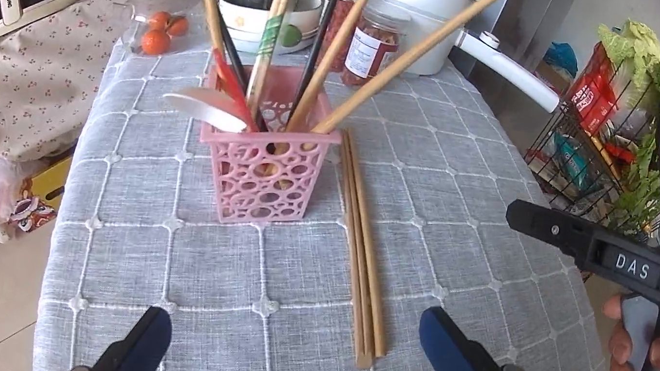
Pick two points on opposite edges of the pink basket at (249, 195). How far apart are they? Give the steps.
Physical size: about 7.2 cm
Edges: (211, 160), (336, 131)
Size in the image = sqrt((336 - 211)^2 + (160 - 131)^2) = 128 px
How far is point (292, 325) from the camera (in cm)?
19.5
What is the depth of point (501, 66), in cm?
33.0
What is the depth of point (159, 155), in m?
0.250
